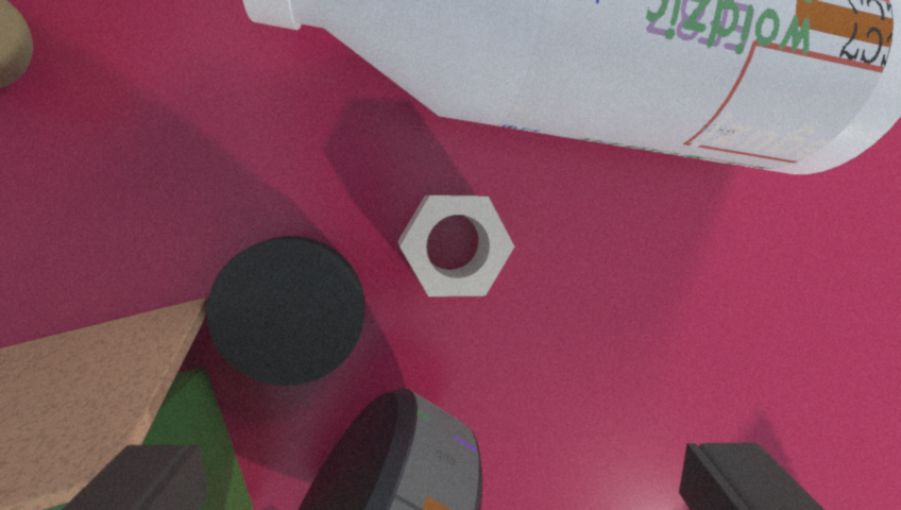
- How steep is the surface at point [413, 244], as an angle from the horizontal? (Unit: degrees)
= 0
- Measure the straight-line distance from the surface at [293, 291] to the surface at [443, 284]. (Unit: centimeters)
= 5.8
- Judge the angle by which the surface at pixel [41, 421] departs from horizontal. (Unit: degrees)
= 72
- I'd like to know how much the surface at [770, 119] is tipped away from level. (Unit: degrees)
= 43
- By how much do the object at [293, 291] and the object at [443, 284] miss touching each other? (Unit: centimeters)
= 2.1
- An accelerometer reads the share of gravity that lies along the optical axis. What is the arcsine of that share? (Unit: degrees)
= 79
